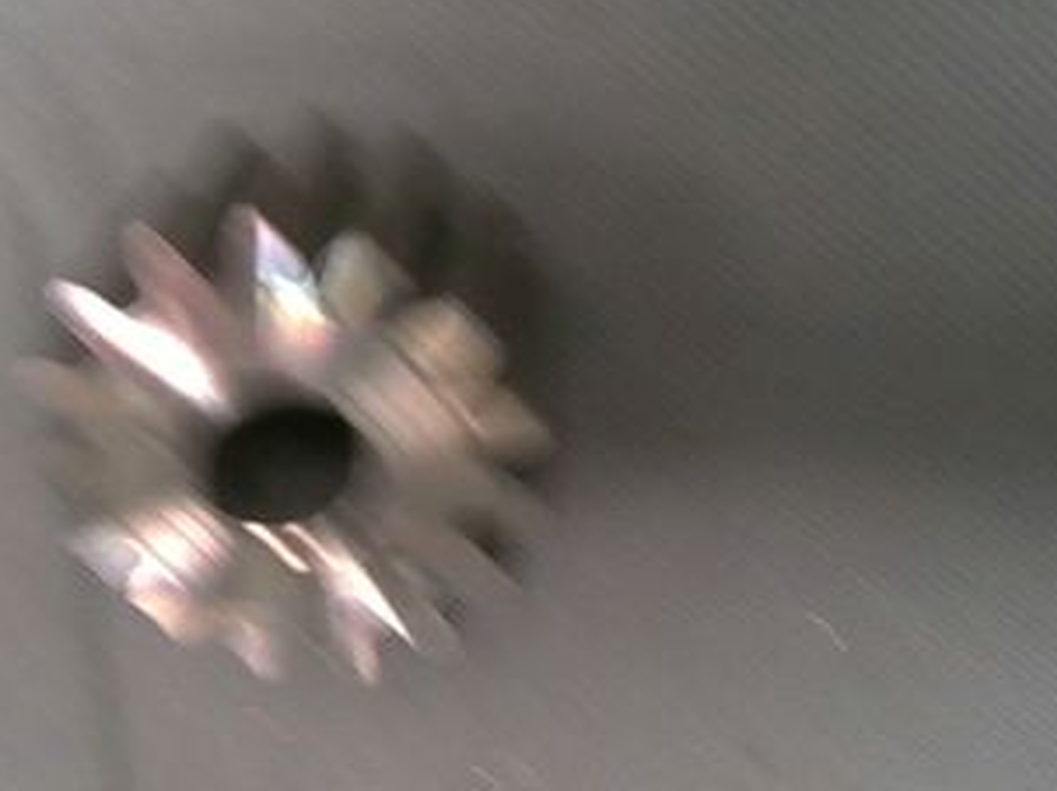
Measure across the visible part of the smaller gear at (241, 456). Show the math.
Real size: about 3.9 cm
Opposite edges: (76, 505), (502, 380)
Size in pixels = sqrt((502 - 76)^2 + (505 - 380)^2) = 444 px
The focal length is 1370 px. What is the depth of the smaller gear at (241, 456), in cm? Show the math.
Depth = focal length * real size / size in pixels = 1370 * 3.9 / 444 = 12.0 cm
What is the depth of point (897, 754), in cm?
15.5
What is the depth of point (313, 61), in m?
0.121
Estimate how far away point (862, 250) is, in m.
0.127
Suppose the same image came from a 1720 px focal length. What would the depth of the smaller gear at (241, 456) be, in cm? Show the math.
Depth = focal length * real size / size in pixels = 1720 * 3.9 / 444 = 15.1 cm
